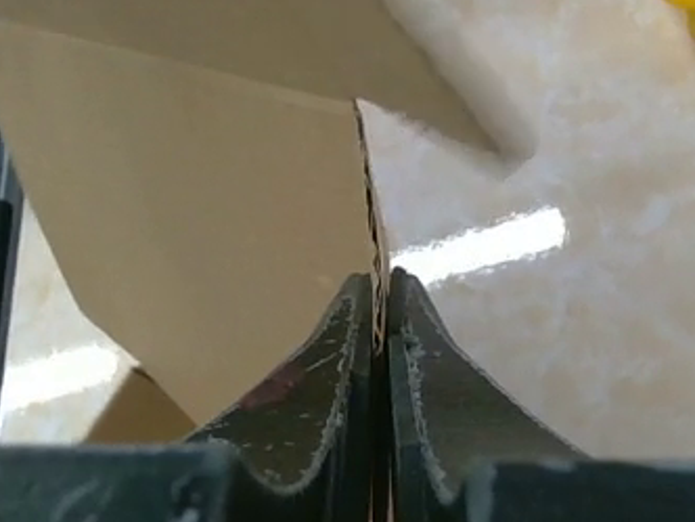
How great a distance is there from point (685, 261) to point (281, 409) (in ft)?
1.159

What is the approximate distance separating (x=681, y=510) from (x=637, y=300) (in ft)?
1.278

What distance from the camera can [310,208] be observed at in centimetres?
18.8

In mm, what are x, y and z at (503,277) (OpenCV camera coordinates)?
(83, 9, 433)

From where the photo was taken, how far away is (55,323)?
54.8cm

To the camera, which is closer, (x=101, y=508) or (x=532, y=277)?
(x=101, y=508)

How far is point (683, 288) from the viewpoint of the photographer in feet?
1.287

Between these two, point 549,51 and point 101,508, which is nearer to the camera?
point 101,508

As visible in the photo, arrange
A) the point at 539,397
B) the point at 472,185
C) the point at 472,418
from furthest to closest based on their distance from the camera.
the point at 472,185 → the point at 539,397 → the point at 472,418

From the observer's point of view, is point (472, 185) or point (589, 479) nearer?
point (589, 479)

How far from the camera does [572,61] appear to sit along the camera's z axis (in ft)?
1.522

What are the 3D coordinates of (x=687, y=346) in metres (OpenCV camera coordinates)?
(0.161, 0.041, 0.382)

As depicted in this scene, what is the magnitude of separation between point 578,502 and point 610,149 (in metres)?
0.428

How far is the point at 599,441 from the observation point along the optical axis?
384mm

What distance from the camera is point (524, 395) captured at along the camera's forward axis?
0.406 metres

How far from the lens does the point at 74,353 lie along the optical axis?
0.533 meters

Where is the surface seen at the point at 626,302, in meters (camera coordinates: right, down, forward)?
(0.139, 0.021, 0.401)

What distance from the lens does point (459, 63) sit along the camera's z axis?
0.497m

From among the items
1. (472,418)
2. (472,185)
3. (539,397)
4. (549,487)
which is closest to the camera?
(549,487)

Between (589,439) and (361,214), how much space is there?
257 mm

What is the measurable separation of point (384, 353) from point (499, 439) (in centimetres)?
3.1

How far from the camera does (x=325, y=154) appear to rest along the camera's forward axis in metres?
0.174

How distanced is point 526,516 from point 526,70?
0.470 meters
